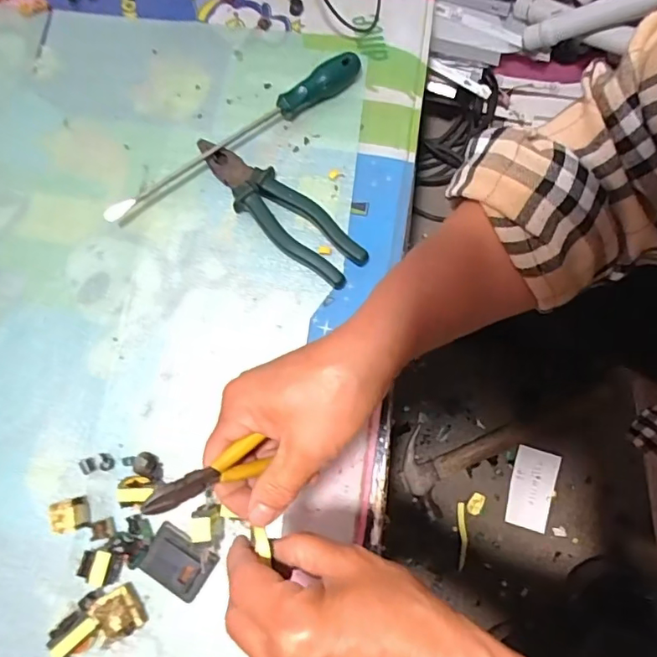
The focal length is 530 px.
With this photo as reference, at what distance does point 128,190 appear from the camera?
1.737 ft

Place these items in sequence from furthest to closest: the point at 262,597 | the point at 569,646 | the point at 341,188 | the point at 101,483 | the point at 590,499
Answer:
the point at 590,499 → the point at 569,646 → the point at 341,188 → the point at 101,483 → the point at 262,597

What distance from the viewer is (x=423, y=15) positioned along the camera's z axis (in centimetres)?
58.0

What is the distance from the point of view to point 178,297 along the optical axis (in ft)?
1.65

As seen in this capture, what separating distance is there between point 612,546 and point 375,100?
0.64 metres

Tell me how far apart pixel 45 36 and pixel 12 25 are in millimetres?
40

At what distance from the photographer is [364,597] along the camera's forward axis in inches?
9.67

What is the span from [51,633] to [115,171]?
0.42 m

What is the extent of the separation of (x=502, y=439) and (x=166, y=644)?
0.48 metres

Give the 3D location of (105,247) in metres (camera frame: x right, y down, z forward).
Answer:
(-0.217, -0.078, 0.518)

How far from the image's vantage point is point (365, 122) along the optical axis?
0.55m

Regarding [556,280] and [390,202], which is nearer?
[556,280]

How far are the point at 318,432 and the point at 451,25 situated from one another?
27.63 inches

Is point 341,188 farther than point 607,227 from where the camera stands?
Yes

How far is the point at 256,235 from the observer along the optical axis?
515 mm

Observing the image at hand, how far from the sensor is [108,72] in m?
0.56

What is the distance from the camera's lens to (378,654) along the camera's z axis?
23.6 centimetres

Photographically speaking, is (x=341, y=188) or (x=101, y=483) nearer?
(x=101, y=483)

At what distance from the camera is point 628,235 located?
295 mm

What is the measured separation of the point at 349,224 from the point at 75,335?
28.1 centimetres

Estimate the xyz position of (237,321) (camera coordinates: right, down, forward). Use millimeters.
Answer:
(-84, -7, 496)

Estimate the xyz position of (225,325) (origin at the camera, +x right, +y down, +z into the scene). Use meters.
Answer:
(-0.096, -0.003, 0.494)

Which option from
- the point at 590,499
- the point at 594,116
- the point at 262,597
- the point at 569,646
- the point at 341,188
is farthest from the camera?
the point at 590,499
